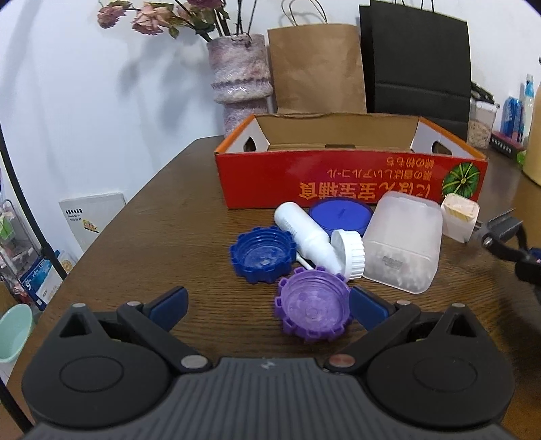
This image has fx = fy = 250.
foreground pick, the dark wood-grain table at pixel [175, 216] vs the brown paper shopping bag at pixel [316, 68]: dark wood-grain table
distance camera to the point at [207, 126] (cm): 63.5
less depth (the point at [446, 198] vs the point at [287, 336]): point at [287, 336]
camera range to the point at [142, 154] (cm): 69.9
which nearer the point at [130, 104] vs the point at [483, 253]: point at [483, 253]
